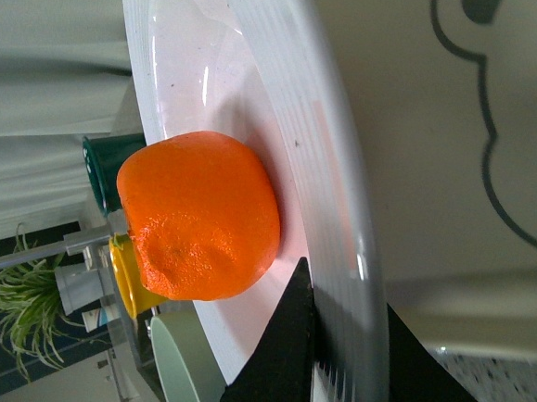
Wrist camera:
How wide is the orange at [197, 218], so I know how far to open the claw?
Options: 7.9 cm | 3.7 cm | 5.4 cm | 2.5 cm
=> 5.4 cm
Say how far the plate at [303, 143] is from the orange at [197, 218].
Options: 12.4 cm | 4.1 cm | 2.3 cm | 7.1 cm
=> 7.1 cm
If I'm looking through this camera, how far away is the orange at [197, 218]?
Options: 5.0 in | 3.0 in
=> 5.0 in
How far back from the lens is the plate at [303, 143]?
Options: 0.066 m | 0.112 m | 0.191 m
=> 0.066 m
